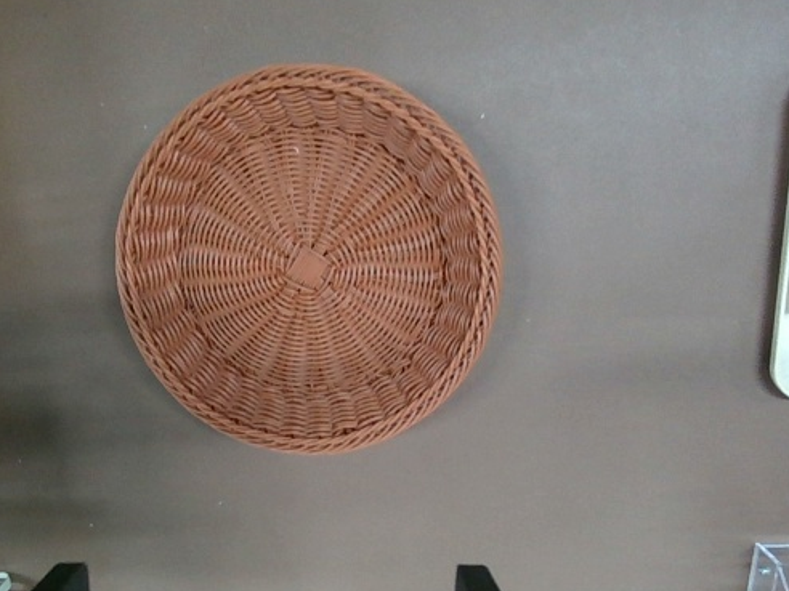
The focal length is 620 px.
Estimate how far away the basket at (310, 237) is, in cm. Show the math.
True size ≈ 29.1 cm
Edges: (309, 66), (309, 452)
Apparent size = 452 - 66 = 386 px
Distance from the camera = focal length * true size / apparent size = 620 * 29.1 / 386 = 46.7 cm
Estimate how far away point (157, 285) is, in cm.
51.0
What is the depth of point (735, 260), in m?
0.495
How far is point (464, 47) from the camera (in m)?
0.465
